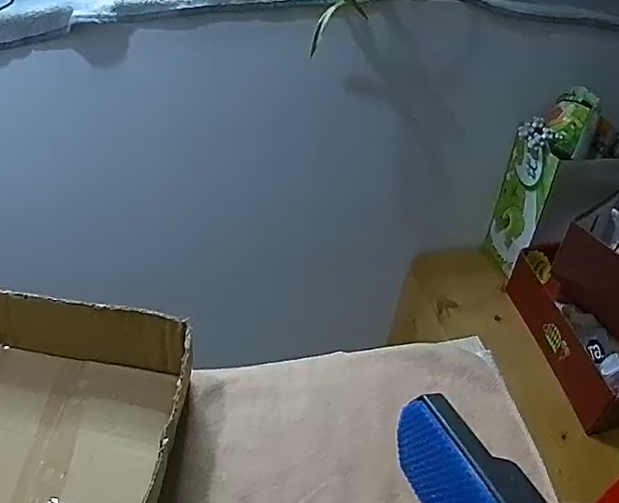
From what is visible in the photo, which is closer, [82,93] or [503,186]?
[82,93]

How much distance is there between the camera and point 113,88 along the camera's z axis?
0.663m

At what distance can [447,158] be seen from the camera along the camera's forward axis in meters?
0.865

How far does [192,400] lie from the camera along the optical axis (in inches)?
16.31

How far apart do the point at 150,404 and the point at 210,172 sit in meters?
0.441

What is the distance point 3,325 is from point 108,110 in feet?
1.201

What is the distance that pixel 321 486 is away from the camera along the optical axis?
372 millimetres

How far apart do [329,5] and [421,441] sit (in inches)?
25.59

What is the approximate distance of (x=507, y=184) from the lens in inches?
35.82

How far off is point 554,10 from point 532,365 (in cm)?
51.5

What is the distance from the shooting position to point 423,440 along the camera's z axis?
0.363ft

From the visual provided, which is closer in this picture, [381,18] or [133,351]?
[133,351]

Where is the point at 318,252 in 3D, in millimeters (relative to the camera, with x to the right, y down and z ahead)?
(15, 1, 916)

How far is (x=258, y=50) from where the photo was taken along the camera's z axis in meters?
0.683

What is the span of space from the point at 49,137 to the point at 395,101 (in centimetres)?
47.7

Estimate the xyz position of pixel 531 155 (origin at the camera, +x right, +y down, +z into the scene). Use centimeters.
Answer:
(35.5, -14.3, 83.8)

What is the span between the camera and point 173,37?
0.644 metres

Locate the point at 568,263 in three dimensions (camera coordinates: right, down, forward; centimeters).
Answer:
(38.5, 1.9, 77.5)

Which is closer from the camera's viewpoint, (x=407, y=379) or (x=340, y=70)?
(x=407, y=379)

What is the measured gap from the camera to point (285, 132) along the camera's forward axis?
0.768m

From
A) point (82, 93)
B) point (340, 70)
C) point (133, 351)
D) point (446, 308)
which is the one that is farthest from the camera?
point (446, 308)

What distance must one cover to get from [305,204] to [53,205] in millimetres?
369

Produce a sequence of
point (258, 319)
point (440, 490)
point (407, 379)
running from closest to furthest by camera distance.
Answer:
1. point (440, 490)
2. point (407, 379)
3. point (258, 319)
